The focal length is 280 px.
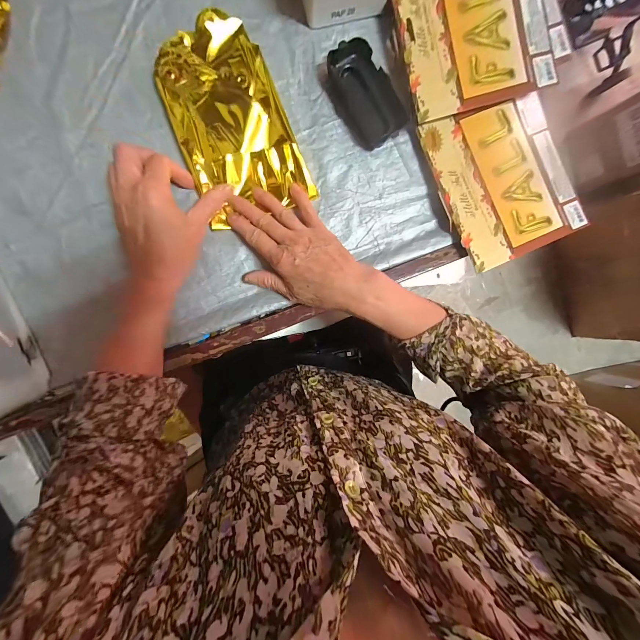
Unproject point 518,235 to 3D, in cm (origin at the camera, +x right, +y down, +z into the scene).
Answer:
(24.6, -10.5, 34.8)

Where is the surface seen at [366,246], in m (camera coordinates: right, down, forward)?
(0.059, -0.092, 0.355)

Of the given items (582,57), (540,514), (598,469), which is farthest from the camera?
(582,57)

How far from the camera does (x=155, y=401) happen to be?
0.267 metres

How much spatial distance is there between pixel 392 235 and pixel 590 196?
1.393 m

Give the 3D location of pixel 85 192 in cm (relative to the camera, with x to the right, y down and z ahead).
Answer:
(-26.7, -14.6, 32.1)

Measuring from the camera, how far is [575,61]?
115.6 cm

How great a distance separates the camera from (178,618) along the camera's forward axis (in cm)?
16.2

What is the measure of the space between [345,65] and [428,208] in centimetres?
19.1

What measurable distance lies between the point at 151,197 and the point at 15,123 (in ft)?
0.659

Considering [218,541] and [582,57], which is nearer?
[218,541]

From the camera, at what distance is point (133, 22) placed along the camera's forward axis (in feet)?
1.028

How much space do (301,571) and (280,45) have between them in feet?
1.627

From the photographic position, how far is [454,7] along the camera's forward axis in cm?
31.7

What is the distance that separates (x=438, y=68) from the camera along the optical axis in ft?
1.054

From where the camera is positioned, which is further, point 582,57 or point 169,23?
point 582,57

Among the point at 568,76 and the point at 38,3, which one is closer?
the point at 38,3

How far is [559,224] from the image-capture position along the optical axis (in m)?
0.353

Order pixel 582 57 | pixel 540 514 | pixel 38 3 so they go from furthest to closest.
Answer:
pixel 582 57
pixel 38 3
pixel 540 514

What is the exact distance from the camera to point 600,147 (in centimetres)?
109.2

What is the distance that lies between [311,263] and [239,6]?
31.4 centimetres

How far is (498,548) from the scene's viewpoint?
0.167 meters

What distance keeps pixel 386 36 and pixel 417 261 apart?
273mm
